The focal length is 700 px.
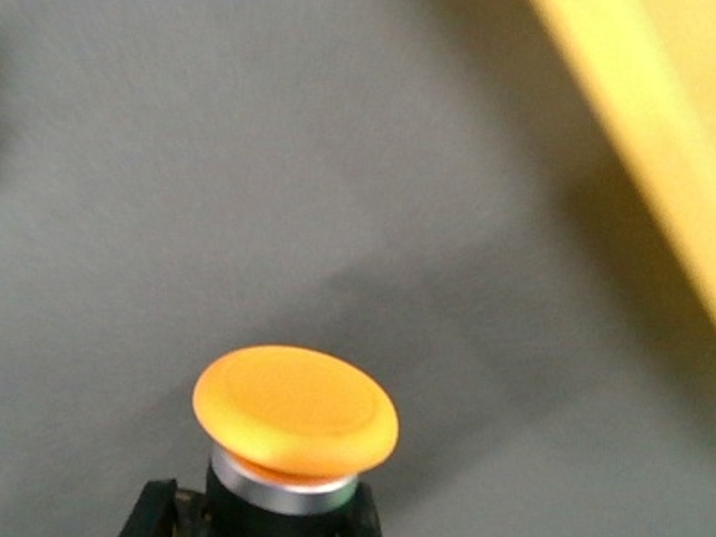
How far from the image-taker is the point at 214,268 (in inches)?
7.13

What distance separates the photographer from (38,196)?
0.547 ft

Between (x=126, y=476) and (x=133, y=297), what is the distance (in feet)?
0.18

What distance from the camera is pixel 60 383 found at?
0.595ft

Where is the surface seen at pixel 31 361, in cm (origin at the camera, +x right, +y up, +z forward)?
(-8.8, -2.5, 17.8)

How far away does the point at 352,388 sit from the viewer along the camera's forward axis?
13.8 cm

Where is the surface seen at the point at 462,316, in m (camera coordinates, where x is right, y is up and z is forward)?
(0.029, -0.014, 0.199)

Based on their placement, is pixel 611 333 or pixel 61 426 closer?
pixel 61 426

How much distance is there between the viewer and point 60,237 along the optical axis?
17.1cm

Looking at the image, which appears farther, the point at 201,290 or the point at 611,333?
the point at 611,333

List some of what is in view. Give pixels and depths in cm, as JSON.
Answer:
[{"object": "orange-yellow cap", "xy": [291, 419], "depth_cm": 12.7}]

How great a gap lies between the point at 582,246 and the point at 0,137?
155mm

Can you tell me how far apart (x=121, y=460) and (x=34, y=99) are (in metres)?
0.10

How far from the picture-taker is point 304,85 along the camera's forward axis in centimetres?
17.2

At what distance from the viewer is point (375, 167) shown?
0.18 meters

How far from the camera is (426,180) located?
185mm

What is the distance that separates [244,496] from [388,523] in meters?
0.10

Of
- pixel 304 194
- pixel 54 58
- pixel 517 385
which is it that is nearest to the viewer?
pixel 54 58
